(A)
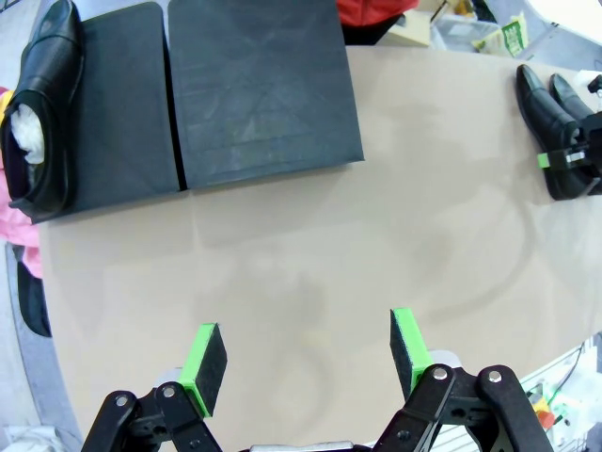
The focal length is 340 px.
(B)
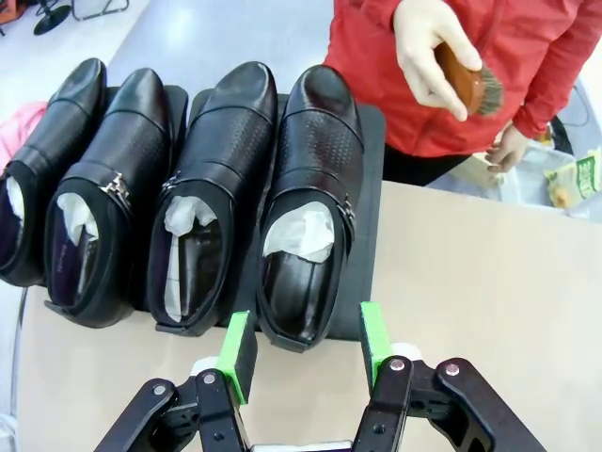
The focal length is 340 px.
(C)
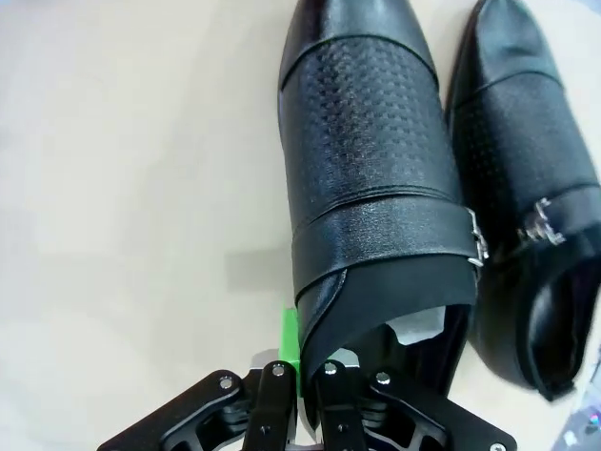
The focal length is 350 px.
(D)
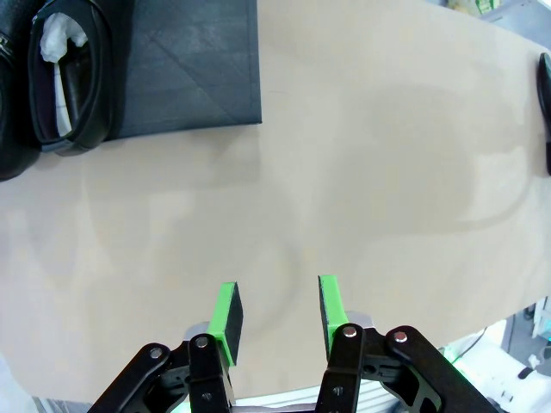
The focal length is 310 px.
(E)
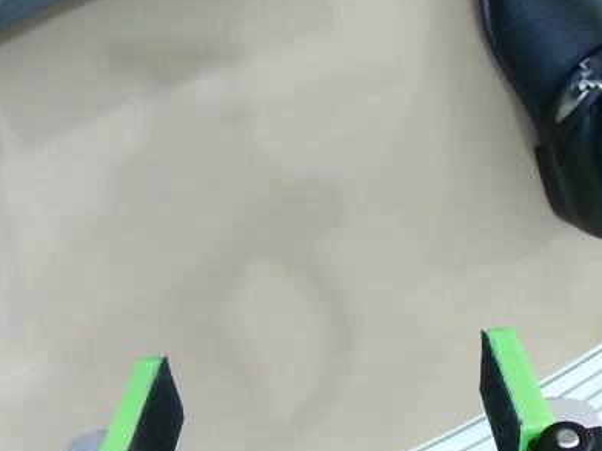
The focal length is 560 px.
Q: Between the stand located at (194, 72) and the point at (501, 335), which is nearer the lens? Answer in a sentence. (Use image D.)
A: In the depth comparison of the point at (501, 335) and the stand located at (194, 72), the closer one is the stand located at (194, 72).
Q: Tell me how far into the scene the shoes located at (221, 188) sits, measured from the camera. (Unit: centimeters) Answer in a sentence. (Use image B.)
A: The distance between the lens and the shoes located at (221, 188) is 24.8 cm.
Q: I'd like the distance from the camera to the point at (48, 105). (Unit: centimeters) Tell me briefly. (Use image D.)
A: The depth of the point at (48, 105) is 20.9 cm.
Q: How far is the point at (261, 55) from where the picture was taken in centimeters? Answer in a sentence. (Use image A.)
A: The z-distance from the camera to the point at (261, 55) is 36.6 cm.
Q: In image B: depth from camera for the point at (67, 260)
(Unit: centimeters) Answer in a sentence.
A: The point at (67, 260) lies at roughly 27.4 cm from the camera.
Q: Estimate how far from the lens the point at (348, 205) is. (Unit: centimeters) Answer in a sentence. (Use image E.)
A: From where the picture was taken, the point at (348, 205) is about 36.7 cm away.
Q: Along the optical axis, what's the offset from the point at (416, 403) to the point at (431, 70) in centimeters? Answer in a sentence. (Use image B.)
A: Relative to the camera, the point at (431, 70) is deeper than the point at (416, 403) by 20.2 cm.
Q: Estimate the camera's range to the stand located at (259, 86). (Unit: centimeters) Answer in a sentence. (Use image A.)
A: In camera coordinates, the stand located at (259, 86) has a depth of 37.1 cm.
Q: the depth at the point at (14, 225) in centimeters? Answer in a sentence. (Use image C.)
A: The distance between the lens and the point at (14, 225) is 19.7 cm.
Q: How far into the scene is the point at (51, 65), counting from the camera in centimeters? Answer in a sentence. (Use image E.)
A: The camera is separated from the point at (51, 65) by 31.2 cm.
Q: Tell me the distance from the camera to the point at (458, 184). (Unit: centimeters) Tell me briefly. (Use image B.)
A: The depth at the point at (458, 184) is 142.6 cm.
